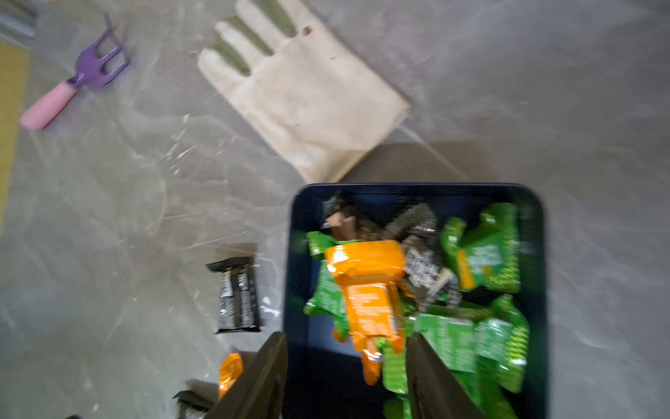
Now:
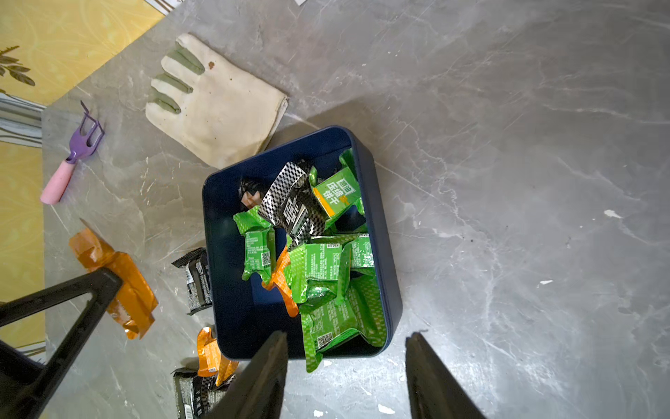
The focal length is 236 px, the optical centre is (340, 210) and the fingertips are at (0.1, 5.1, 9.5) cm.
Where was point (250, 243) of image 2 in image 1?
[327, 275]
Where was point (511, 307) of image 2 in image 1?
out of view
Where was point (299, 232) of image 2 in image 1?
[433, 301]
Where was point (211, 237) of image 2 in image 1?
[289, 262]
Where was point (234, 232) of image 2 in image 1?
[305, 253]
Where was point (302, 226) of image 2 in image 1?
[440, 295]
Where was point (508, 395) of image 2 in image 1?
out of view
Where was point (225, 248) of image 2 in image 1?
[296, 274]
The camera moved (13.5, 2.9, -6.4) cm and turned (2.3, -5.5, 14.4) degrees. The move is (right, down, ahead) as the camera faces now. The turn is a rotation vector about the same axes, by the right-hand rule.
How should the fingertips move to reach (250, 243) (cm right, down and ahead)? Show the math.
Same point in image 1: (327, 275)
Lens distortion: small
Corrected for the turn = (327, 275) rotated by (-2.3, 5.5, -14.4) degrees = (367, 284)
Disparity in x = 367 - 250 = 117 px
Pixels from centre = 367 - 340 = 27 px
Depth = (focal length × move right - pixels from centre × move ahead) / disparity = (236 × 13.5 - 27 × (-6.4)) / 117 = (3186 - (-172.8)) / 117 = 3358.8 / 117 = 28.7 cm
Right of the camera ≈ -11.0 cm
Down from the camera ≈ 3.8 cm
Offset = (right, down, depth) - fingertips = (-11.0, 3.8, 28.7) - (0.1, 5.1, 9.5) = (-11.1, -1.3, 19.2) cm
If I closed now, would that point be between the fingertips? no
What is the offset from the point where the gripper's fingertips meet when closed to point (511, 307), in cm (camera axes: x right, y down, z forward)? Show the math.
Same point in image 1: out of view, so can't triangulate
Estimated depth ≈ 20.5 cm
Right of the camera ≈ 14.9 cm
Down from the camera ≈ 7.9 cm
Offset = (right, down, depth) - fingertips = (14.9, 7.9, 20.5) - (0.1, 5.1, 9.5) = (14.8, 2.8, 11.0) cm
If I closed now, would that point be between the fingertips? no
